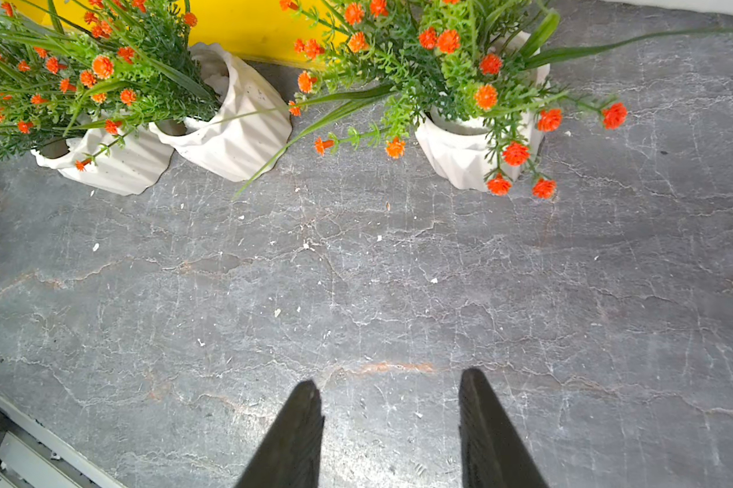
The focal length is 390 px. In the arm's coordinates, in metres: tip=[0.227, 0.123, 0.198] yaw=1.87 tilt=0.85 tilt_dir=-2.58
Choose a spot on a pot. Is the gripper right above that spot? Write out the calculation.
Pot: pixel (230, 144)
Where the gripper would land: (461, 367)
Error right in the picture ≈ -0.165 m
Error up in the picture ≈ 0.150 m
Picture right, in the arm's axes = (cos(yaw), sin(yaw)) = (cos(1.87), sin(1.87)) = (-0.295, 0.956)
Picture up, in the arm's axes = (-sin(yaw), cos(yaw)) = (-0.956, -0.295)
Move = error right · picture right + error up · picture up = -0.165 · (-0.295, 0.956) + 0.150 · (-0.956, -0.295) = (-0.095, -0.202) m
Target = tip + move = (0.227, 0.123) + (-0.095, -0.202) = (0.132, -0.079) m
Distance to move = √((-0.095)² + (-0.202)²) = 0.223 m
Lined up (within 0.02 m)? 0.223 ≥ 0.02, so no
